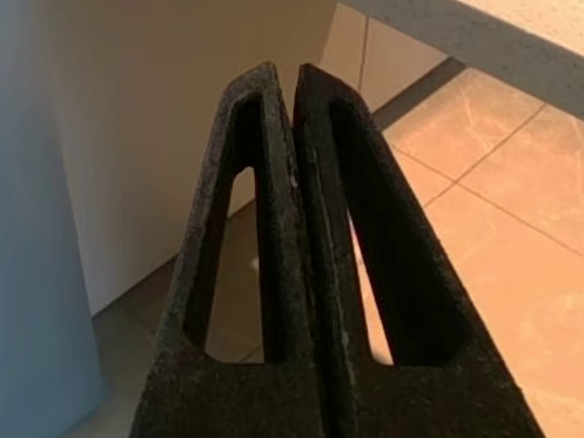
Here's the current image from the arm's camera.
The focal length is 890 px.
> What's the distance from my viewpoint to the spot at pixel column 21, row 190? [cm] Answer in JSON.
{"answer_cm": 92.9}
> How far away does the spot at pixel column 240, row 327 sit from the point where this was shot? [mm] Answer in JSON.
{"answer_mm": 1393}
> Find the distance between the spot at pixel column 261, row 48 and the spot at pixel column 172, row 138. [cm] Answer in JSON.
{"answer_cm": 18.2}
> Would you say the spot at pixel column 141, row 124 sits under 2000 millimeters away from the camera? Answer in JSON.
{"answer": true}
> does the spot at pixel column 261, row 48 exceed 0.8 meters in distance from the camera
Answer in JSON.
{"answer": true}
